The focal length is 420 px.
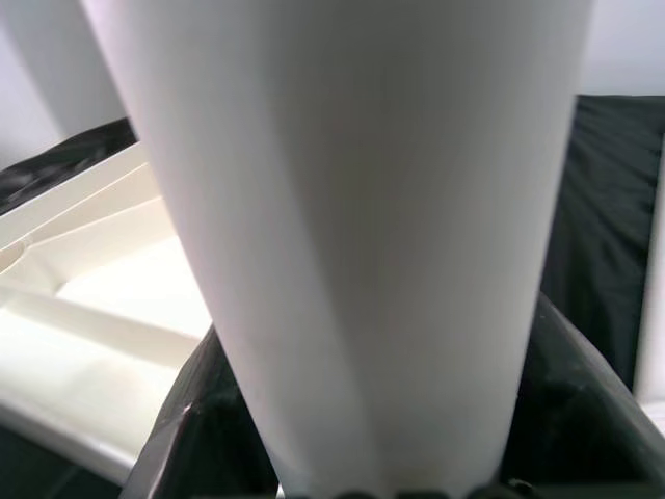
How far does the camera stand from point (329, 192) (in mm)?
48

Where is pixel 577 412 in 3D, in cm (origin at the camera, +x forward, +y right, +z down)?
(5.8, 3.4, 2.3)

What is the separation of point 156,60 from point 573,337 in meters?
0.07

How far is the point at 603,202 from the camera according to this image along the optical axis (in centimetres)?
27.2

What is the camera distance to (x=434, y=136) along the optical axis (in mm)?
45

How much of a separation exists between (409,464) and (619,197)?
0.932 ft

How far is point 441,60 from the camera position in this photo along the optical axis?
1.64 inches

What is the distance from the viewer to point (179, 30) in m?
0.04

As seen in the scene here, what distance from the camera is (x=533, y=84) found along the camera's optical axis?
0.151ft

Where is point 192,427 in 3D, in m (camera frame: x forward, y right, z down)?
(0.057, -0.019, 0.025)

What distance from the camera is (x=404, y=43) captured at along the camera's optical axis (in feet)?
0.13

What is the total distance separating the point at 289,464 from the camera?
6.1 cm

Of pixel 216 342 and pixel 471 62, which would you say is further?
pixel 216 342

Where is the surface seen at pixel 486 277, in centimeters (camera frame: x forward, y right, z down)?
(5.5, 2.1, 0.4)

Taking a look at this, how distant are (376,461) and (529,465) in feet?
0.08

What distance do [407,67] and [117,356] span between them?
0.22m

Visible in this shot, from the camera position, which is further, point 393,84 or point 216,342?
point 216,342

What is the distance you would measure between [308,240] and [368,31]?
23mm

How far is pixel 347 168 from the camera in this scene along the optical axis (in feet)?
0.15

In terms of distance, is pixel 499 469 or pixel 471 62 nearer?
pixel 471 62

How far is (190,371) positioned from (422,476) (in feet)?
0.12
